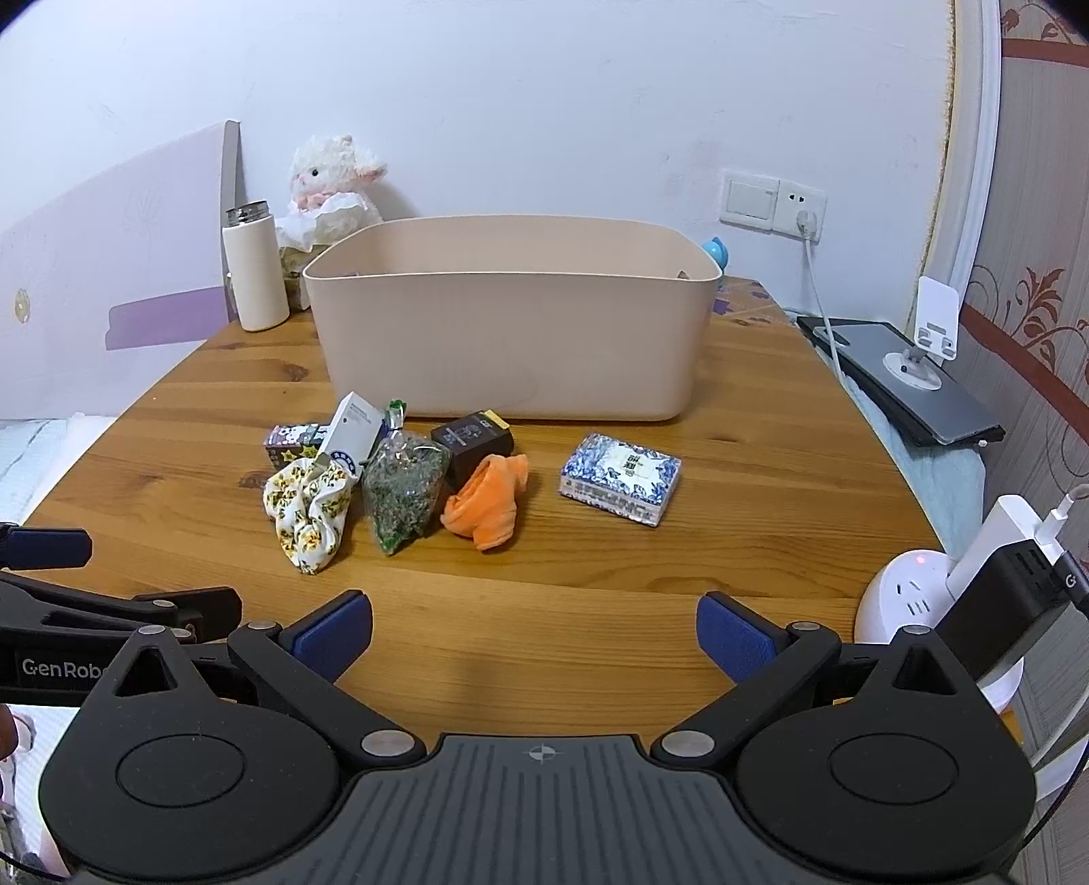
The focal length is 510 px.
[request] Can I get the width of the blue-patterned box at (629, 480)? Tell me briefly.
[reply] Around 66 millimeters across.
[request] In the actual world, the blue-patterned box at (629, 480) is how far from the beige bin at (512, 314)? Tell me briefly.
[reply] Just about 128 millimeters.
